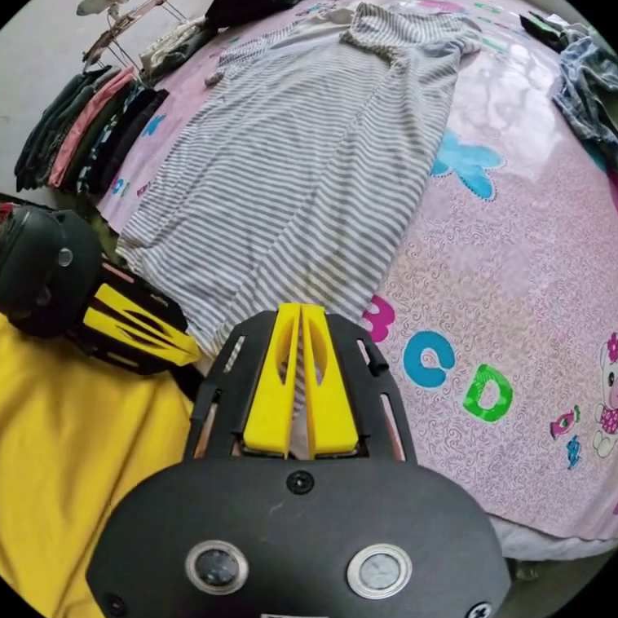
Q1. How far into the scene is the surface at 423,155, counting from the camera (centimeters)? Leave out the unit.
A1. 17.2

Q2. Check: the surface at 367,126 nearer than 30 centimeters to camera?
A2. Yes

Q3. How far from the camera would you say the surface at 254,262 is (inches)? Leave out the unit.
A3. 8.9

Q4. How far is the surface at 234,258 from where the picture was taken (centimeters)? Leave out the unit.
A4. 23.6

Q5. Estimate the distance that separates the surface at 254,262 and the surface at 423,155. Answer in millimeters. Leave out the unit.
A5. 198

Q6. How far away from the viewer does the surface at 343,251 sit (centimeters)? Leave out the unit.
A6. 18.5

